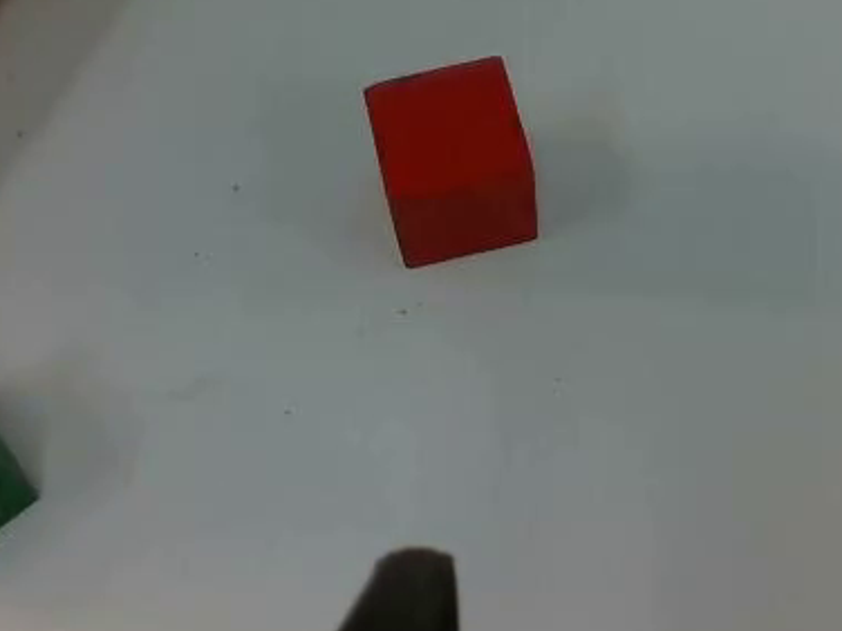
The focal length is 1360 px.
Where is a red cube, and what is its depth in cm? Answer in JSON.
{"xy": [451, 139], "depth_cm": 45.2}
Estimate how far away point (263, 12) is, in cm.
54.5
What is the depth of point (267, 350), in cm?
47.3
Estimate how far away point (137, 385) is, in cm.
46.8
